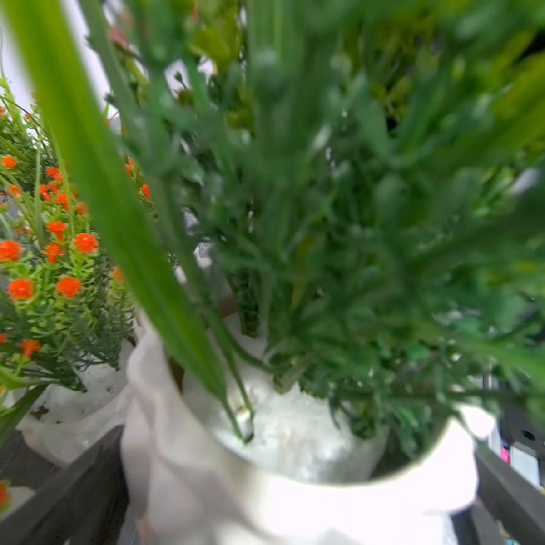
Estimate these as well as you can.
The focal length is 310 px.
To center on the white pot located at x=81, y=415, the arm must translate left.
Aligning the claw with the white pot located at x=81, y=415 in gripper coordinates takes 0.120 metres to the left and 0.070 metres down.
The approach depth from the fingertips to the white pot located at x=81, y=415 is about 0.065 metres.
